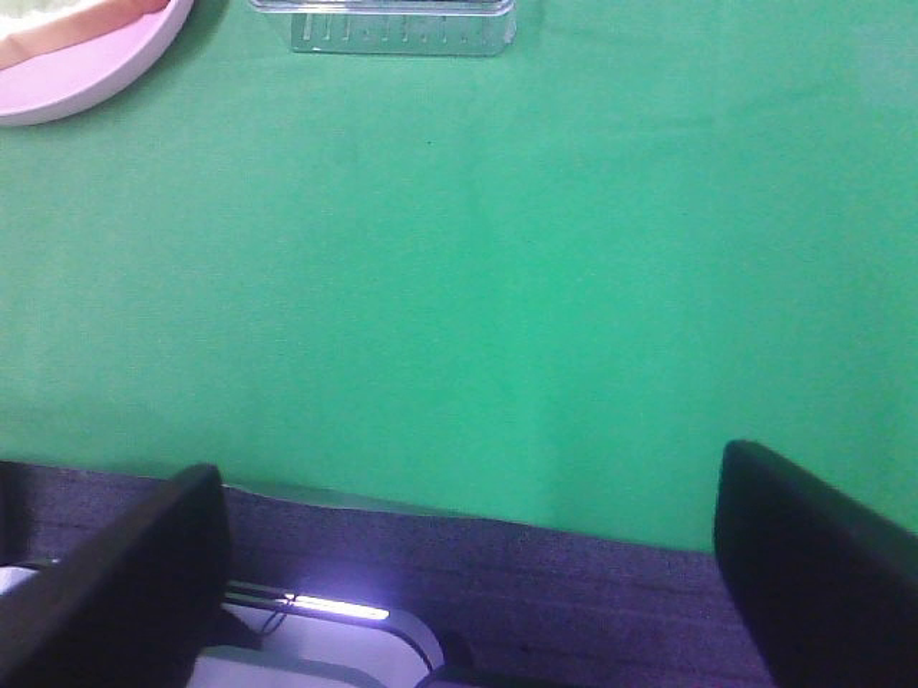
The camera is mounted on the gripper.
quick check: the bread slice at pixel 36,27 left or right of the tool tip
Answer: Left.
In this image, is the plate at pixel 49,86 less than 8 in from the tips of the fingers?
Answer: No.
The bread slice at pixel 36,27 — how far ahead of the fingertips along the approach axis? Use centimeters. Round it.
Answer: Approx. 32 cm.
